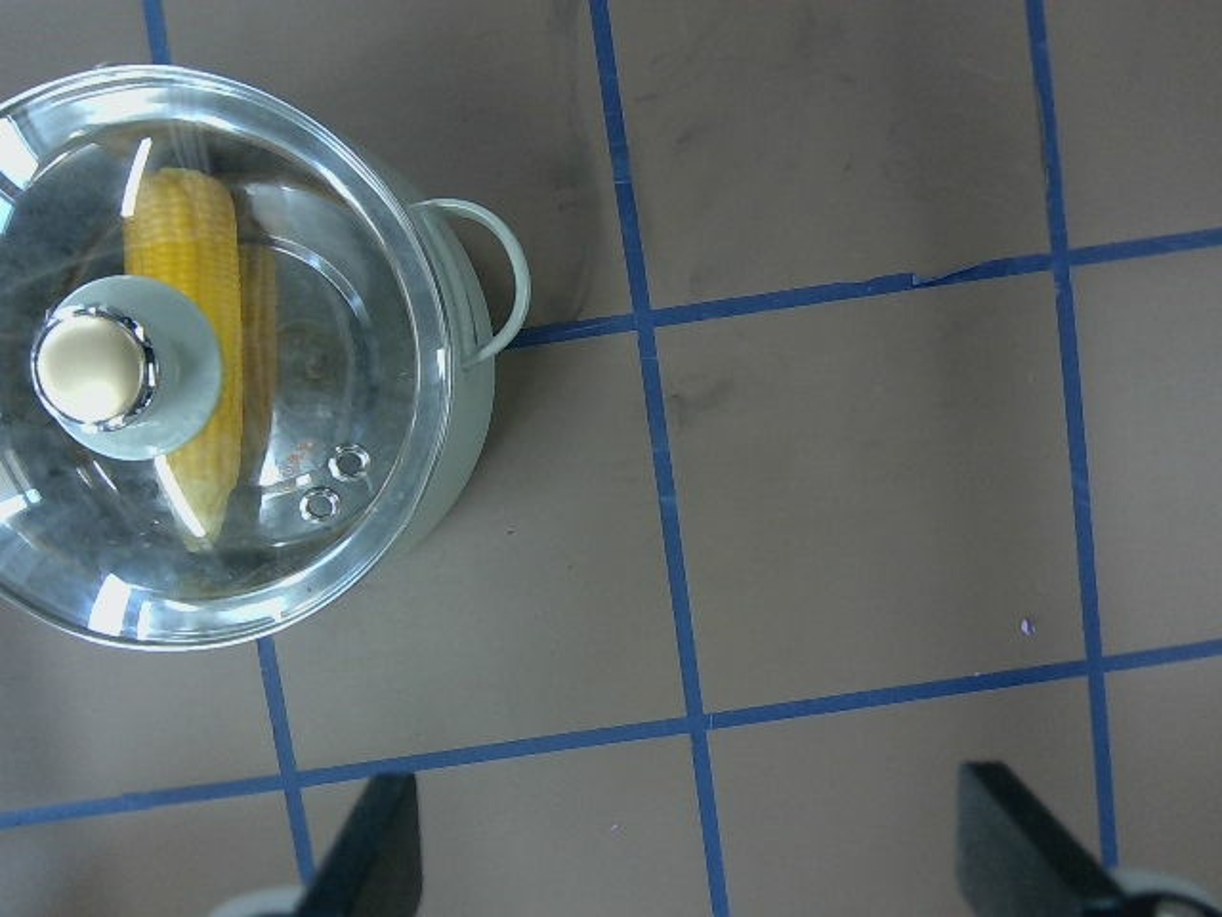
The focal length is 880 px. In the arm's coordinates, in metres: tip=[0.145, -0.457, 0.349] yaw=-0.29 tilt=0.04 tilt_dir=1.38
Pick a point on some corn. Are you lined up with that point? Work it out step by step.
Corn: at (180, 234)
Going straight down, the gripper lands at: (641, 527)
Offset right in the image ~ -0.208 m
Offset up in the image ~ 0.151 m
Image right, in the arm's axes = (cos(yaw), sin(yaw)) = (cos(-0.29), sin(-0.29)) = (0.958, -0.286)
Image up, in the arm's axes = (-sin(yaw), cos(yaw)) = (0.286, 0.958)
Move = offset right * image right + offset up * image up = -0.208 * (0.958, -0.286) + 0.151 * (0.286, 0.958) = (-0.156, 0.204) m
New position = tip + move = (0.145, -0.457) + (-0.156, 0.204) = (-0.011, -0.253) m
Distance to move = sqrt((-0.156)**2 + 0.204**2) = 0.257 m
Lined up (within 0.02 m)? 0.257 >= 0.02, so no
